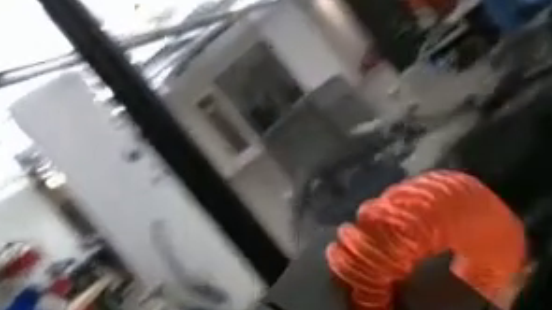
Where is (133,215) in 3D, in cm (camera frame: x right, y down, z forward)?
(-85.1, 36.5, 369.9)

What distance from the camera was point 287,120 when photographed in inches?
138.90

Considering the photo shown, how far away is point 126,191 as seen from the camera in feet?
12.331

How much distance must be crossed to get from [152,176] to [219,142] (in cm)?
123.2

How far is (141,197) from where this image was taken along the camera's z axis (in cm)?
377.0

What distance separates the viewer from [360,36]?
5121 millimetres

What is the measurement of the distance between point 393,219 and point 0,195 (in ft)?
17.502

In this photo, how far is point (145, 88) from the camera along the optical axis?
65.0 centimetres

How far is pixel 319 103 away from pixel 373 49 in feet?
5.765

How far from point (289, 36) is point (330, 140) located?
6.012 ft

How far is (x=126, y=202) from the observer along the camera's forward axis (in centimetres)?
372.4

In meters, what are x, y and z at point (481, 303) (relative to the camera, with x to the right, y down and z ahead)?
(0.025, 0.018, 0.073)

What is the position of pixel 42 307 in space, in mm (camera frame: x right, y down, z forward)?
(-1387, 907, 3674)

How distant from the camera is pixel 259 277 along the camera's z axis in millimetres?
676

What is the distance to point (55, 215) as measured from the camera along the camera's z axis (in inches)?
196.04

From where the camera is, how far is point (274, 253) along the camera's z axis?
670 millimetres
